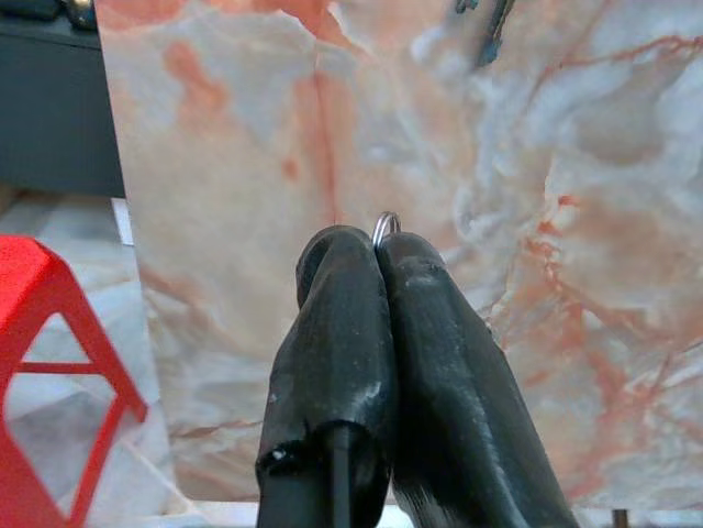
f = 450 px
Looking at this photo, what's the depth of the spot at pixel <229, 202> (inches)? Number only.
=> 11.3
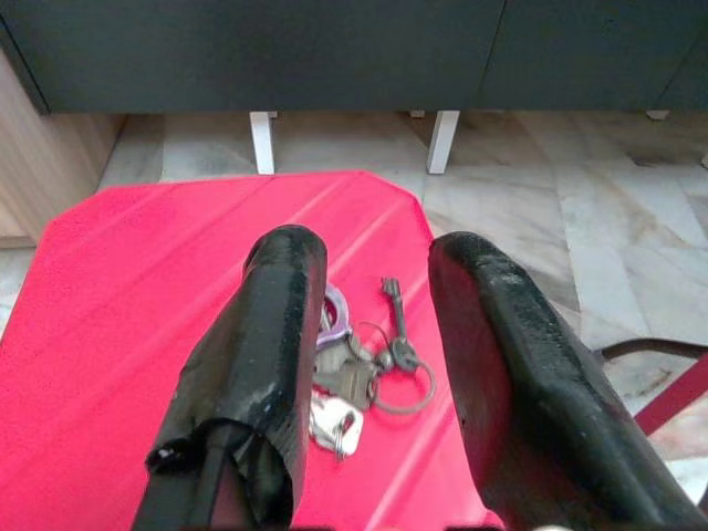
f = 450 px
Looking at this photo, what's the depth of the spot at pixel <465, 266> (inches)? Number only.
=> 3.1
